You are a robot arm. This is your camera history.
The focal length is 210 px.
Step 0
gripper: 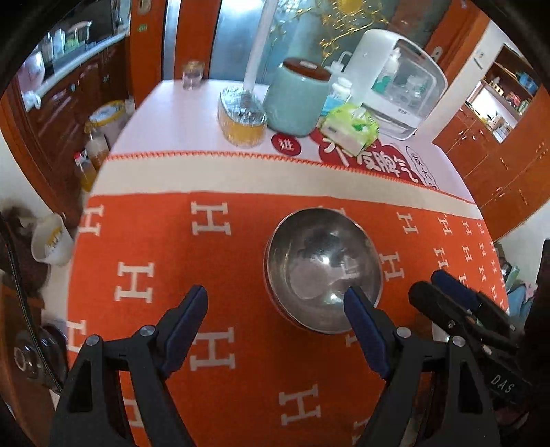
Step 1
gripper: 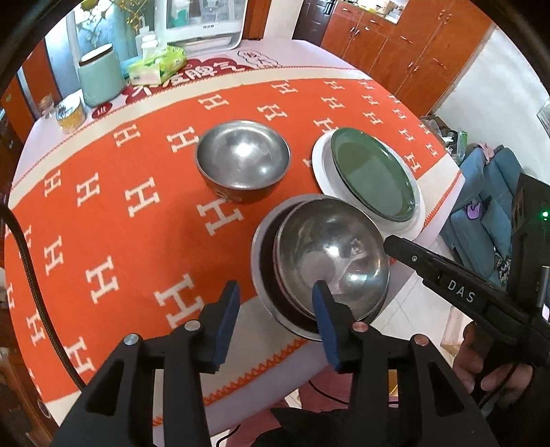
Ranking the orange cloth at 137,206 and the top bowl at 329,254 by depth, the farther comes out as the orange cloth.
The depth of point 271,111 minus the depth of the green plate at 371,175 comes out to 0.06 m.
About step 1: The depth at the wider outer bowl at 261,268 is 0.18 m.
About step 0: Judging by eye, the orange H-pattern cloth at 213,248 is 0.23 m from the camera.
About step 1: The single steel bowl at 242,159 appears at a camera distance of 0.25 m.
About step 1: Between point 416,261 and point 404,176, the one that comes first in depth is point 416,261.
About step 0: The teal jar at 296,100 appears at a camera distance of 0.30 m.
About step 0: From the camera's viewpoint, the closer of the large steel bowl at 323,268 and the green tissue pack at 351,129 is the large steel bowl.
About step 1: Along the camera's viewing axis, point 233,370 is 0.18 m out.
